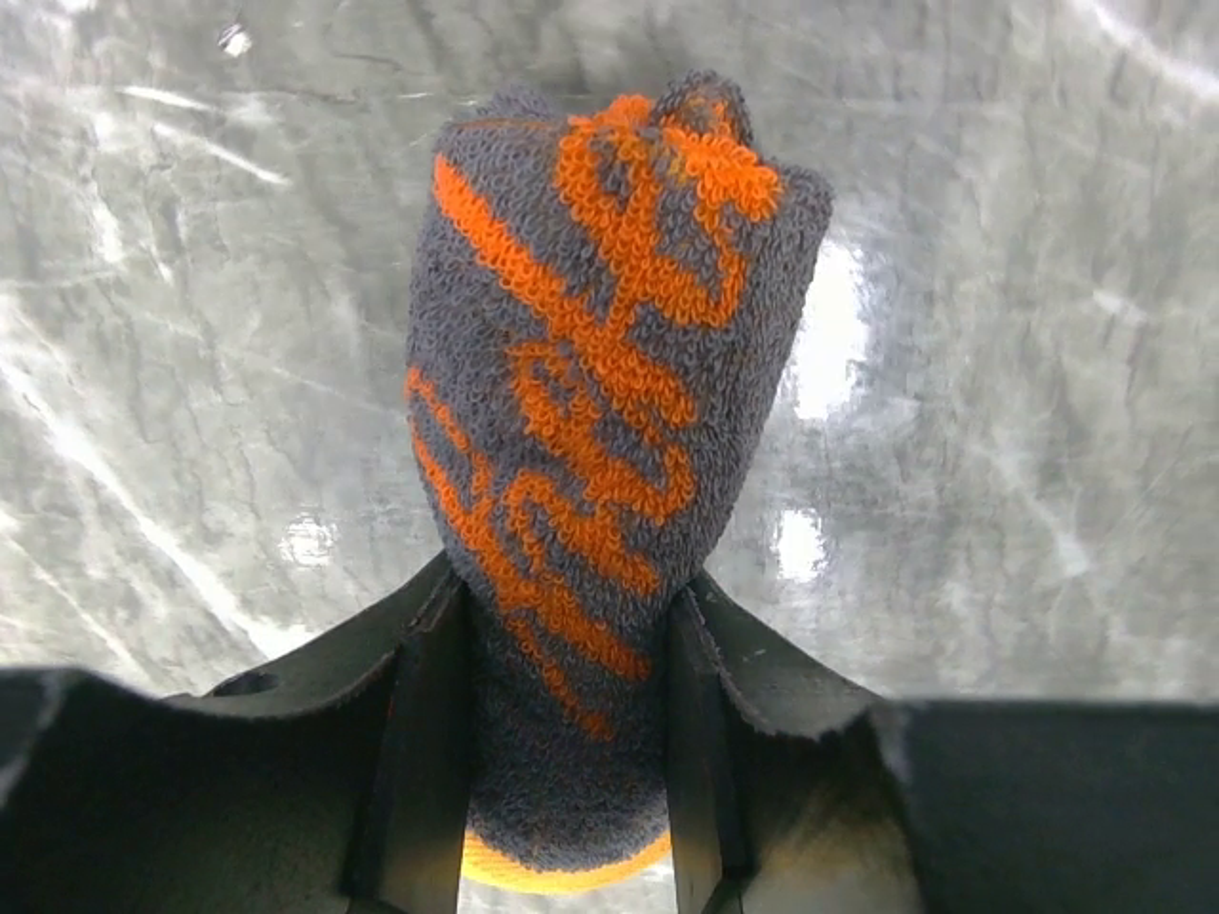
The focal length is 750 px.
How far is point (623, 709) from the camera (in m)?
0.113
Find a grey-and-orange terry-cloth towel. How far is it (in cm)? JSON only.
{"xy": [591, 419], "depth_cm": 9.5}
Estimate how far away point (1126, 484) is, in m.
0.148
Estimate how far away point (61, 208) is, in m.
0.134
